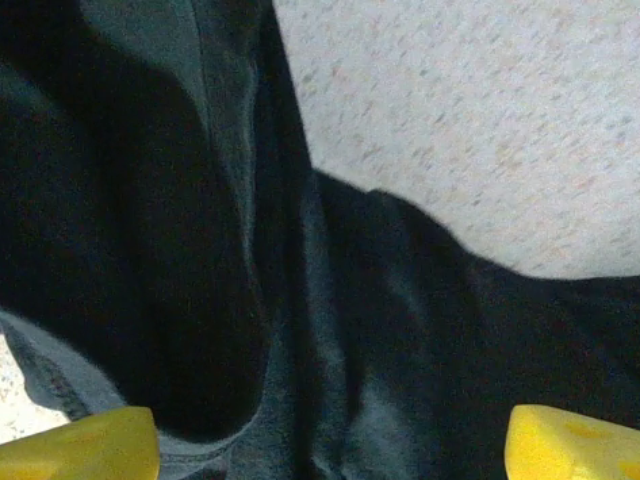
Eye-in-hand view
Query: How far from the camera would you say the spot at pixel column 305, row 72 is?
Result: 29.0 cm
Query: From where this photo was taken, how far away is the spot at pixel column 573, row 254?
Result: 26.4 cm
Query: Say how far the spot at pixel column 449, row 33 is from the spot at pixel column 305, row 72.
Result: 8.3 cm
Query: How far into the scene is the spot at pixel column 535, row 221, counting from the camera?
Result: 26.9 cm
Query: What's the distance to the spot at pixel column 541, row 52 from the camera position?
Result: 28.7 cm
